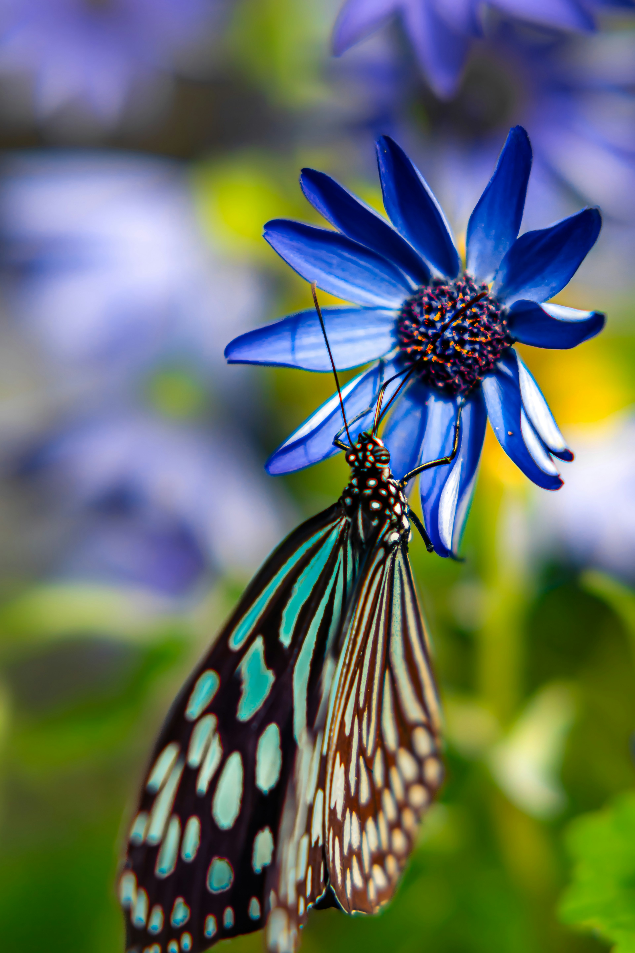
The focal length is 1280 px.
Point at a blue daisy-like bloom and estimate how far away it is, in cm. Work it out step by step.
Location: (430, 324)
Edge pixels: (392, 141), (449, 553)
Span in pixels = √((449 - 392)² + (553 - 141)²) = 416 px
True span ≈ 4.0 cm
Distance = focal length · true span / span in pixels = 1280 · 4.0 / 416 = 12.3 cm
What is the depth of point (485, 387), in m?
0.123
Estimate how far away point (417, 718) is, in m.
0.172
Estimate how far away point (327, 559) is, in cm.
14.6
